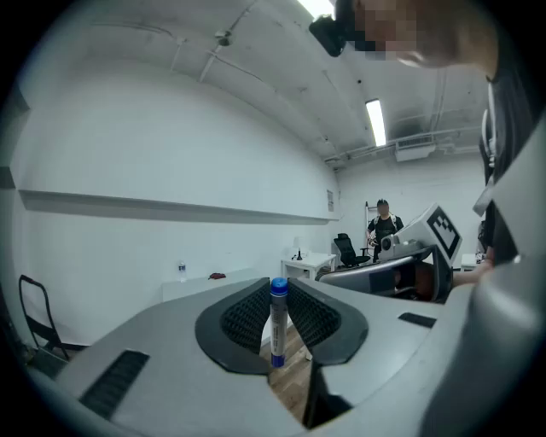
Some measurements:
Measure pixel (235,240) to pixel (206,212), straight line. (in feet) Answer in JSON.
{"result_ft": 1.4}
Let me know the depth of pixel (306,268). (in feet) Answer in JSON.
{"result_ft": 5.0}
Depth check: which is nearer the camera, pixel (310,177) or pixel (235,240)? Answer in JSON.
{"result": "pixel (235,240)"}
